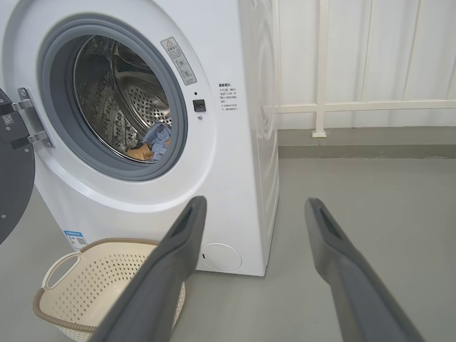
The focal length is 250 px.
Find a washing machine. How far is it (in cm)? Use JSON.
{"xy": [107, 103], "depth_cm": 72.5}
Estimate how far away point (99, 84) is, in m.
0.70
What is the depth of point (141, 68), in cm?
71.8
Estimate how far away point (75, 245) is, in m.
0.70
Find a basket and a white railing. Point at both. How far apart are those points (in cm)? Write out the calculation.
Basket: pixel (73, 302), depth ≈ 55.9 cm
White railing: pixel (321, 107), depth ≈ 107.9 cm
Offset in the image plane ≈ 91.3 cm
Depth offset = 107.9 − 55.9 = 52.0 cm
Straight-line distance = √(offset in the image plane² + depth offset²) = √(91.3² + 52.0²) = 105.1 cm
